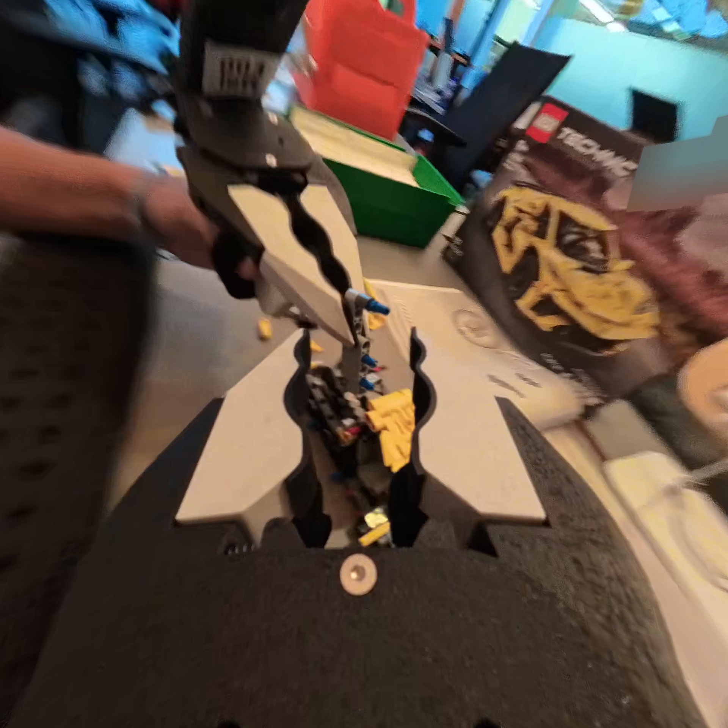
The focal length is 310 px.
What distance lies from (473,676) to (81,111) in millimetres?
1081

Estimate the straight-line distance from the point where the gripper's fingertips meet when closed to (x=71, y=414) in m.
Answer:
0.19

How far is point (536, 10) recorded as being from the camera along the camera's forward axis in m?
4.22

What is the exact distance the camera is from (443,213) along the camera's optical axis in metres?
0.53

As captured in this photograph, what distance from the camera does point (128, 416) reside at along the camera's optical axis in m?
0.21

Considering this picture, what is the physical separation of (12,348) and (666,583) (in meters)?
0.58

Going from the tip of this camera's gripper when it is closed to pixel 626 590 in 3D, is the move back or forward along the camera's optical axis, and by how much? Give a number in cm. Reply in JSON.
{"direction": "back", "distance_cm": 10.1}

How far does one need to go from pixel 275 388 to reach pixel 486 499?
0.07m

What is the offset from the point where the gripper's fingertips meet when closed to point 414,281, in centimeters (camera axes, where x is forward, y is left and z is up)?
(34.7, -8.4, 12.0)

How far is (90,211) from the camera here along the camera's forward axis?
0.791ft

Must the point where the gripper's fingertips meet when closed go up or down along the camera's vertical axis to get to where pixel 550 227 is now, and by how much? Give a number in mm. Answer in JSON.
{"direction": "up", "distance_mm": 181}

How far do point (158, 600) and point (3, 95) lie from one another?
3.673 feet

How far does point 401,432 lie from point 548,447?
0.14 m

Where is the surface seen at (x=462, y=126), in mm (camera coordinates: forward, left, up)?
(1230, -398, 955)

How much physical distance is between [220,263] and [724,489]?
1.35 metres

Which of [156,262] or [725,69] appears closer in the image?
[156,262]

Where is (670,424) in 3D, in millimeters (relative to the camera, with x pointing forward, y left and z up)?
(798, -800, -158)

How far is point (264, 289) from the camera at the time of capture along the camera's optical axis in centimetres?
18.6

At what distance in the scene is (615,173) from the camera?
14.81 inches

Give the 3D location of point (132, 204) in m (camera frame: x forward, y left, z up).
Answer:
(0.231, 0.174, 0.120)

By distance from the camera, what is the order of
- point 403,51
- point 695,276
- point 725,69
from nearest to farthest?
point 695,276
point 403,51
point 725,69

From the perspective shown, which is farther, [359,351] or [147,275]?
[147,275]

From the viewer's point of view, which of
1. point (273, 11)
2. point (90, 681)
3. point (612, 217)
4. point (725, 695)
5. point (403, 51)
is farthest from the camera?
point (403, 51)

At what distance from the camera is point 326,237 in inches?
7.04

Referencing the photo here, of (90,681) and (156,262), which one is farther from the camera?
(156,262)

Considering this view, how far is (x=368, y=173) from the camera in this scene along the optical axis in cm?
44.0

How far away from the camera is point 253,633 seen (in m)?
0.04
